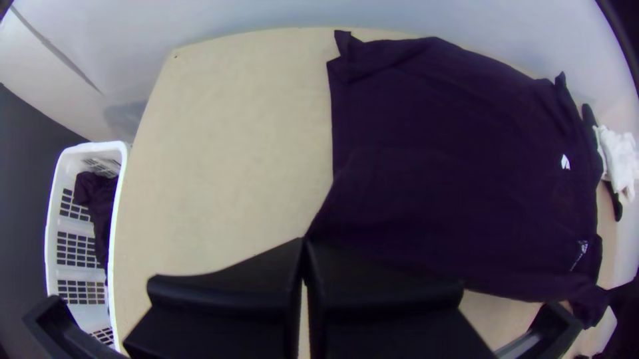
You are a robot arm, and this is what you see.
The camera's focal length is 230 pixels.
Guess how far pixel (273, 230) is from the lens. 24.1 centimeters.
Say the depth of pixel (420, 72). 26.0 centimeters.
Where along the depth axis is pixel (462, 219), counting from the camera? 20.8 centimeters.
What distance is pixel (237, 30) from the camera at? 34.4 centimeters.
